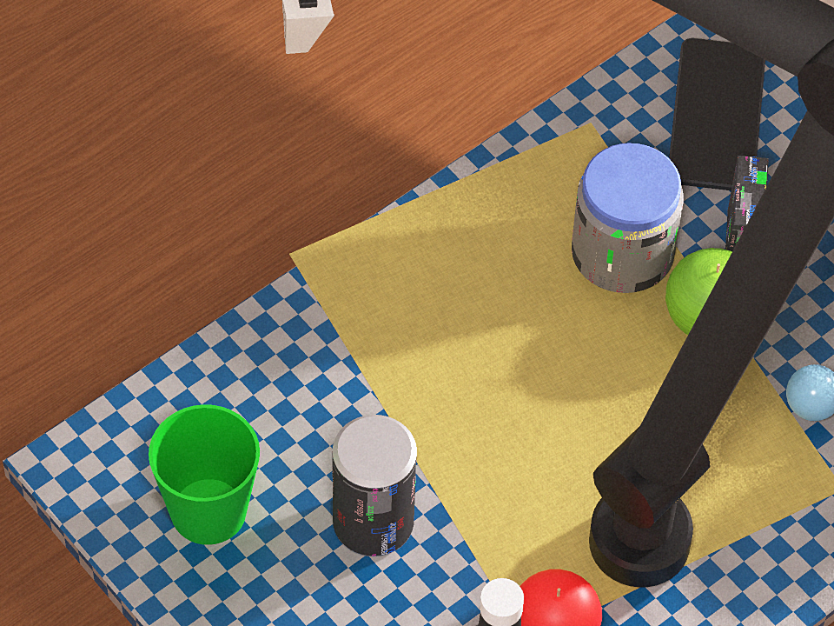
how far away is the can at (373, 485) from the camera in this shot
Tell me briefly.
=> Around 2.49 m.
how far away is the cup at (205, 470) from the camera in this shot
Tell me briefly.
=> Around 2.62 m.
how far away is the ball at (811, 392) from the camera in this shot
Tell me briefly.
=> Around 2.63 m.
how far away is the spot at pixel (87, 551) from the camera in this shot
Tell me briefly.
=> Around 2.59 m.
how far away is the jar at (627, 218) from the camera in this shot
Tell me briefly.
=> Around 2.64 m.
